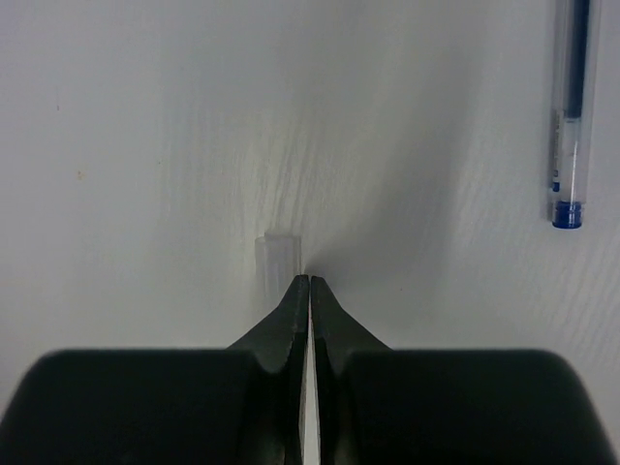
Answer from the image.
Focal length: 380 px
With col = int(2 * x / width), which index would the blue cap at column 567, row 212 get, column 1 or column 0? column 1
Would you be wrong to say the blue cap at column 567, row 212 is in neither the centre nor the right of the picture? yes
